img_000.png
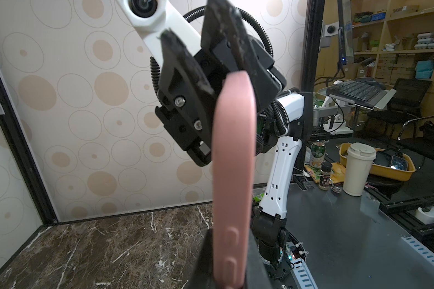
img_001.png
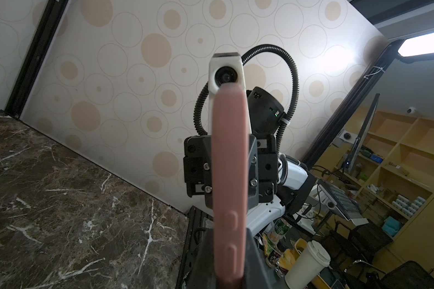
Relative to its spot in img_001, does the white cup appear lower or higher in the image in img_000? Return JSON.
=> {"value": "higher"}
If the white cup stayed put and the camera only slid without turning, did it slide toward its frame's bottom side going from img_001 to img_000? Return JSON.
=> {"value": "yes"}
